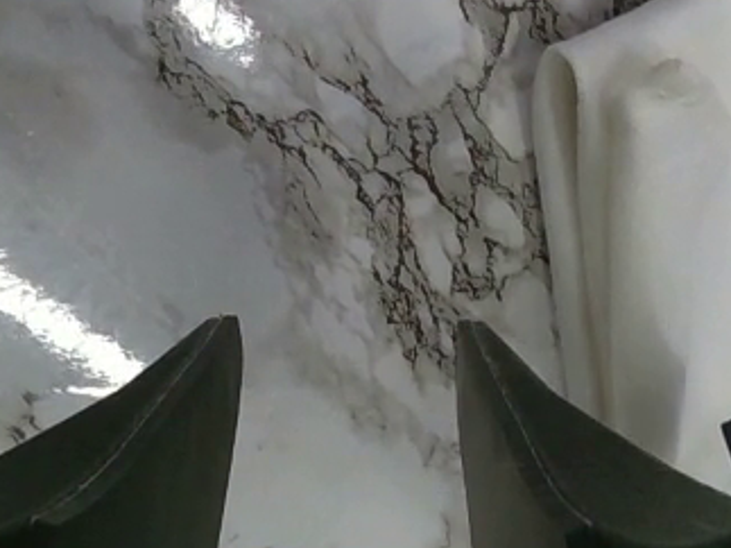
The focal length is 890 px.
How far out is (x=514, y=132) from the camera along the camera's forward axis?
24.1 cm

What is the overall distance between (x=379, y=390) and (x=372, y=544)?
0.06 metres

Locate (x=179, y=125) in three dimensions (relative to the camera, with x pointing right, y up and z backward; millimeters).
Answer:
(-42, 34, -199)

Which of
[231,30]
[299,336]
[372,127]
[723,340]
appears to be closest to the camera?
[231,30]

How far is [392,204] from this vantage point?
0.23 m

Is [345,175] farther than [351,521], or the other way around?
[351,521]

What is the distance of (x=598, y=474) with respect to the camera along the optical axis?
0.08 meters

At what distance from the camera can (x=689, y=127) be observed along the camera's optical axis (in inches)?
8.51

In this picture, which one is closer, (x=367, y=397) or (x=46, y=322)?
(x=46, y=322)

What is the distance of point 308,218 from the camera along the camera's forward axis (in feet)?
0.74

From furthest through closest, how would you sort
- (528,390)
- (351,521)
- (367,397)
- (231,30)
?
(351,521) → (367,397) → (231,30) → (528,390)

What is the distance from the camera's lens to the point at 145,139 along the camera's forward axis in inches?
7.77

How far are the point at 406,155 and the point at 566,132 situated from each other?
44 mm

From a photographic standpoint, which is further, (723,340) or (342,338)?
(723,340)

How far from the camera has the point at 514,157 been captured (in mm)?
245

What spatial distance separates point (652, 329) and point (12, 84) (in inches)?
7.53

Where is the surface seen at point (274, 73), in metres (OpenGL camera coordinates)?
(-0.021, 0.046, -0.203)

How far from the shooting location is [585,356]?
0.28 meters

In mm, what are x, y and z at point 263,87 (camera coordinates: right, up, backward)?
(-23, 43, -204)

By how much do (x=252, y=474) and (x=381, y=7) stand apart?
5.29 inches

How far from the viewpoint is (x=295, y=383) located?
0.25 metres

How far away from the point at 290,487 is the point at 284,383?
38mm

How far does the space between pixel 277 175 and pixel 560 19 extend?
0.282 ft
